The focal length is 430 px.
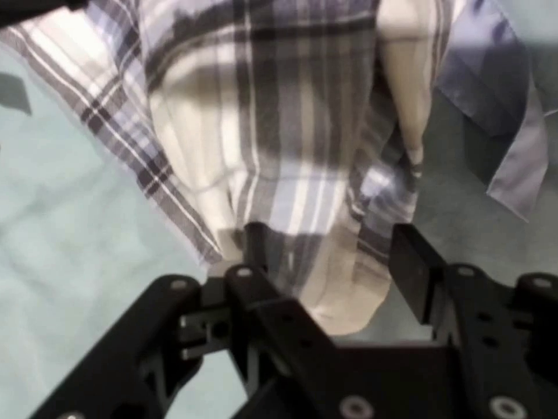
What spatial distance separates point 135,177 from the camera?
0.790 feet

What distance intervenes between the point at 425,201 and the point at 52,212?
0.22 m

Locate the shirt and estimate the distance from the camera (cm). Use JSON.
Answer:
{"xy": [297, 117], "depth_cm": 14.8}

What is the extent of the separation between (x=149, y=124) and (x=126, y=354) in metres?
0.17

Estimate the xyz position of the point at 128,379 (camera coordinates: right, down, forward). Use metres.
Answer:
(-0.030, 0.034, 0.083)

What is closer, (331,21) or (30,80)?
(331,21)

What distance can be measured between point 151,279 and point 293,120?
0.515 feet

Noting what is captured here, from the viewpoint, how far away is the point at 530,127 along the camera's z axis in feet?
0.68

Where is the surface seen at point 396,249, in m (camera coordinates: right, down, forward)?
(0.044, 0.015, 0.165)

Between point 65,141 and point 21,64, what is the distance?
4.9 centimetres

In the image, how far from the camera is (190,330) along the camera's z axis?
4.44 inches

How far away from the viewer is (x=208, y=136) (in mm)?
153

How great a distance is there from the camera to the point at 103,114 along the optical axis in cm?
23.8

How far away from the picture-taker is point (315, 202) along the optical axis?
0.508 feet

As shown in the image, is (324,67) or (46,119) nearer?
(324,67)

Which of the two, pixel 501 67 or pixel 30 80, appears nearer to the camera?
pixel 501 67

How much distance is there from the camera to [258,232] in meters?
0.15

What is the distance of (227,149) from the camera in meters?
0.15
